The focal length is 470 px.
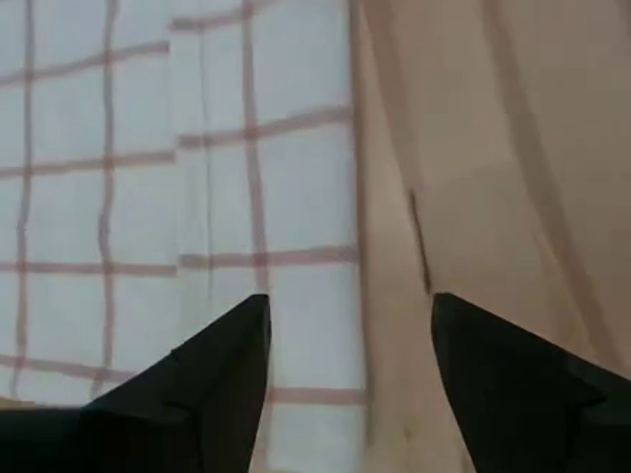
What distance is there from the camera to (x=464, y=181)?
186 mm

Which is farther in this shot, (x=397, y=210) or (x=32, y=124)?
(x=32, y=124)

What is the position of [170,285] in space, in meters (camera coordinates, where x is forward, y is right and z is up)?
(0.239, -0.075, -0.025)

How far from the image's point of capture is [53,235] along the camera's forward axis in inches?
10.86

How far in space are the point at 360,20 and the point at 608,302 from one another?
0.505 ft

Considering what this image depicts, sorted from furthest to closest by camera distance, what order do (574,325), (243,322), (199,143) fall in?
(199,143) > (574,325) > (243,322)

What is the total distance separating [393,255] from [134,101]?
167mm

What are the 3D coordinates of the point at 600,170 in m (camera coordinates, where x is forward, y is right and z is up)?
(0.167, 0.103, 0.024)

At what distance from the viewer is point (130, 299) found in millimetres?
249

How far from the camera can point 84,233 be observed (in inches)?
10.46

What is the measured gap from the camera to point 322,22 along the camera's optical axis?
0.212 m

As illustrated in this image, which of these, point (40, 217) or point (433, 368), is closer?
point (433, 368)

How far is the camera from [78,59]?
0.903 ft

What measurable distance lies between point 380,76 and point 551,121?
0.237 feet

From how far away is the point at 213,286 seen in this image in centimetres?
22.8

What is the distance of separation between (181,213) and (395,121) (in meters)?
0.116

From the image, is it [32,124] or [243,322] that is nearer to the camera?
[243,322]

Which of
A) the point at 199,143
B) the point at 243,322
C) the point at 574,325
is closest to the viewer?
the point at 243,322

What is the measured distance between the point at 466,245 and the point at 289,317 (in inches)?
3.26

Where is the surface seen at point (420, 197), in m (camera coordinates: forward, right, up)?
(0.193, 0.043, 0.016)

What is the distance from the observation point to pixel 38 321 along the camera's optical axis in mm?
278

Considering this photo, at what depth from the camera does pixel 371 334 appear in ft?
0.648

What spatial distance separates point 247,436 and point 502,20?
180 millimetres
